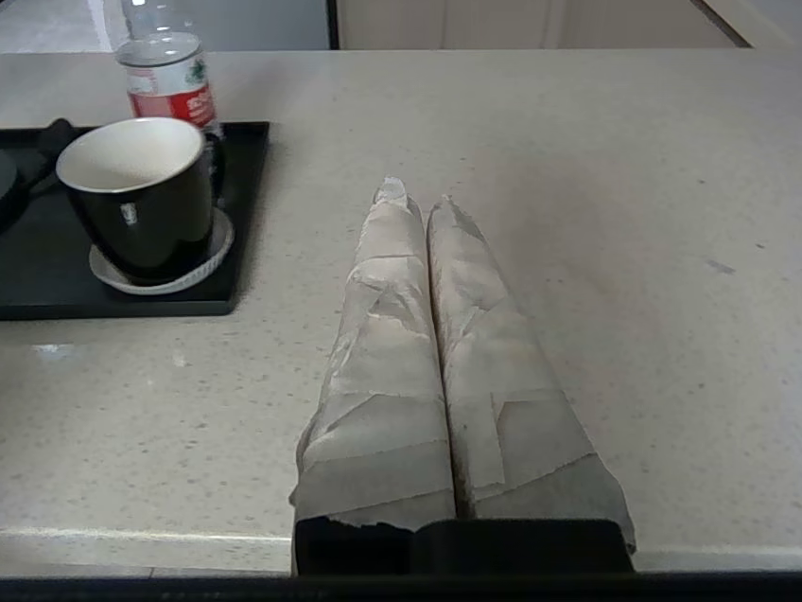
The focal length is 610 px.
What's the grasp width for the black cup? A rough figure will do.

Maybe 9 cm.

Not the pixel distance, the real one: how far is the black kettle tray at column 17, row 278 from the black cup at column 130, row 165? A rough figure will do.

roughly 12 cm

